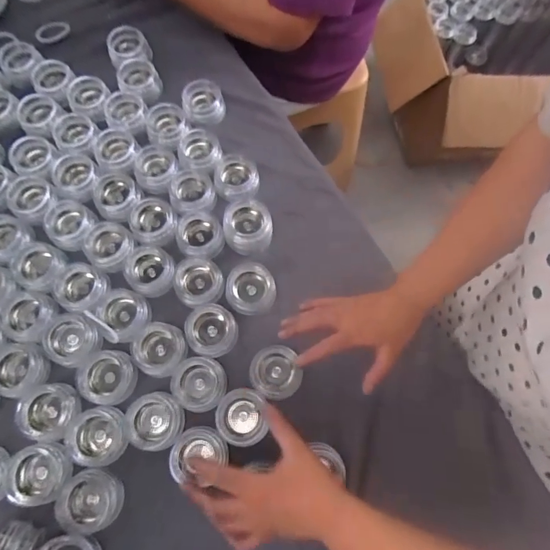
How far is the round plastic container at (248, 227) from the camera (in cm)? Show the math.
Edges: (247, 199), (247, 255)
Real span ≈ 7.4 cm
Span in pixels = 255 - 199 = 56 px
Focal length ≈ 400 px
Distance = focal length · real span / span in pixels = 400 · 7.4 / 56 = 52.9 cm
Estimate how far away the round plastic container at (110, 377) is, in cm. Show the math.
Edges: (75, 377), (137, 377)
Real span ≈ 7.5 cm
Span in pixels = 137 - 75 = 62 px
Distance = focal length · real span / span in pixels = 400 · 7.5 / 62 = 48.4 cm
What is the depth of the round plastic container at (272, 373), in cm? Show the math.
Edges: (275, 344), (275, 400)
Real span ≈ 6.9 cm
Span in pixels = 400 - 344 = 56 px
Distance = focal length · real span / span in pixels = 400 · 6.9 / 56 = 49.3 cm
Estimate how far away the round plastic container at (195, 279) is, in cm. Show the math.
Edges: (173, 282), (224, 282)
Real span ≈ 6.5 cm
Span in pixels = 224 - 173 = 51 px
Distance = focal length · real span / span in pixels = 400 · 6.5 / 51 = 51.0 cm
